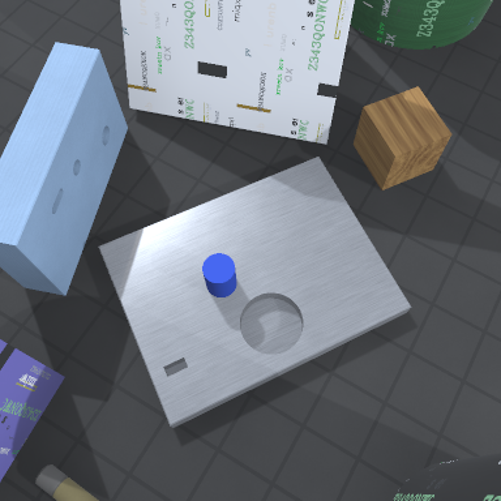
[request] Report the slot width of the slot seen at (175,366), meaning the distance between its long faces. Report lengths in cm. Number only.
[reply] 0.5
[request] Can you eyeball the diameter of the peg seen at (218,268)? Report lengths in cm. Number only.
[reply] 1.4
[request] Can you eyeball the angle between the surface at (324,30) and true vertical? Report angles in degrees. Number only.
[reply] 23
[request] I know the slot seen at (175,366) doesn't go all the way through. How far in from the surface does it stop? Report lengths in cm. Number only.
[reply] 0.7
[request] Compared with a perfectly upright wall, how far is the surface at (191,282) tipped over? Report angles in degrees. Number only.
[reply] 90
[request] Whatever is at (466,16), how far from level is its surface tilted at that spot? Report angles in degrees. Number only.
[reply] 85
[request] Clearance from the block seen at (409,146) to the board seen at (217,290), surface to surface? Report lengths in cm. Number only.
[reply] 2.4
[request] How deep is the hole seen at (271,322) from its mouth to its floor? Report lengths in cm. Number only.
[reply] 0.8
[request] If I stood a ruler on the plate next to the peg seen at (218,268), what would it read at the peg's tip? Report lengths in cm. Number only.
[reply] 1.9
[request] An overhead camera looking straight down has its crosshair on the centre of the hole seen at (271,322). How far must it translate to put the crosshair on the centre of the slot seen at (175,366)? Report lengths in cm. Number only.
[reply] 4.7
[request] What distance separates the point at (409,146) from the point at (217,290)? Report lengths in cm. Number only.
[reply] 11.5
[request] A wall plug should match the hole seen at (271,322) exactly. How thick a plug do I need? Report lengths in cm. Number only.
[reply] 2.9
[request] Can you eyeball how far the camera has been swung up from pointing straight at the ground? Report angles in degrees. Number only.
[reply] 24
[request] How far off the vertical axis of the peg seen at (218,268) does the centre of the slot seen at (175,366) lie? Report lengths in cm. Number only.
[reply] 4.4
